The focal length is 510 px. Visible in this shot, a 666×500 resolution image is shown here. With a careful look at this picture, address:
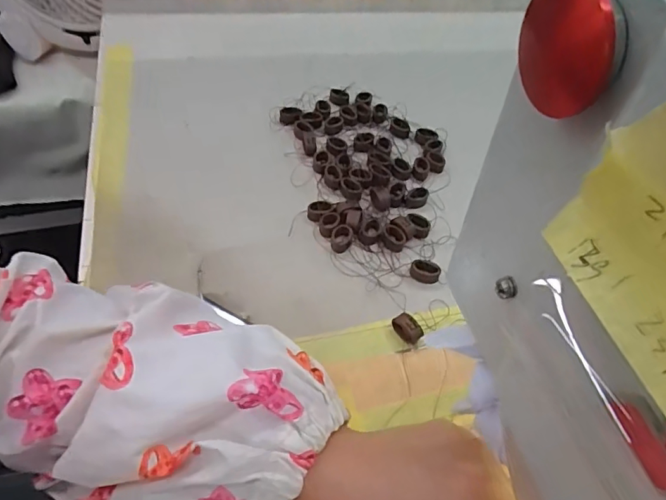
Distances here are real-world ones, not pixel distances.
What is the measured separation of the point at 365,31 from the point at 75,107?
358 mm

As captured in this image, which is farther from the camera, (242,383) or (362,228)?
(362,228)

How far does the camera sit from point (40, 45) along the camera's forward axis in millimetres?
668

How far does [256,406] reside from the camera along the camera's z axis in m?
0.225

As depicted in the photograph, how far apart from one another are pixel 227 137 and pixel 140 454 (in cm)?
35.9

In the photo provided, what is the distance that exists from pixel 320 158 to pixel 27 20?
18.56 inches

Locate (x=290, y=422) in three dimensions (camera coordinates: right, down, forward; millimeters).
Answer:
(-18, 75, 223)

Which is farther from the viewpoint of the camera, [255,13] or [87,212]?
[255,13]

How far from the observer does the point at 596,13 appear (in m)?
0.097

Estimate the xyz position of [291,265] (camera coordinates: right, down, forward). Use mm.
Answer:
(-29, 11, 361)

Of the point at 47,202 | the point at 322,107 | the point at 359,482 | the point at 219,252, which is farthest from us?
the point at 47,202

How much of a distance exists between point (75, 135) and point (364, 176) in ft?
1.345

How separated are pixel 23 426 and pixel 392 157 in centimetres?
33.1

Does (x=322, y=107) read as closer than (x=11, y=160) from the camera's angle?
Yes

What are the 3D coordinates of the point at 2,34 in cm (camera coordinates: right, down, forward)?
(-41.7, -27.2, 66.2)

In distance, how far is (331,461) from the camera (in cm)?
22.1

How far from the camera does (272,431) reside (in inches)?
8.62

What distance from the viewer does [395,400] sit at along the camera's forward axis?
11.64 inches

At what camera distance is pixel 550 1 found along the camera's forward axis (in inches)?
4.19

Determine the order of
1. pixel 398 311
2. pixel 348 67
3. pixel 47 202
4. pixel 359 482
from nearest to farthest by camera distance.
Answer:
1. pixel 359 482
2. pixel 398 311
3. pixel 348 67
4. pixel 47 202

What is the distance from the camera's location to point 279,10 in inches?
25.26

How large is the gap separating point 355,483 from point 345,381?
0.092 metres

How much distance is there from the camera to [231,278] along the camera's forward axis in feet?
1.131
